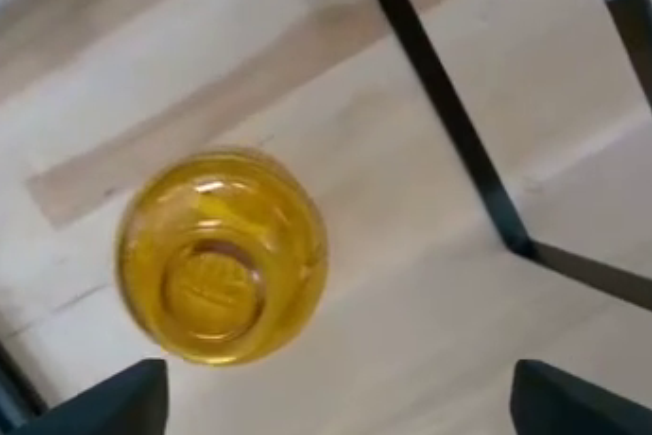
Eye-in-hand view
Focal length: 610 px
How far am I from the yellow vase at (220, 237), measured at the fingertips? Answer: 69 mm
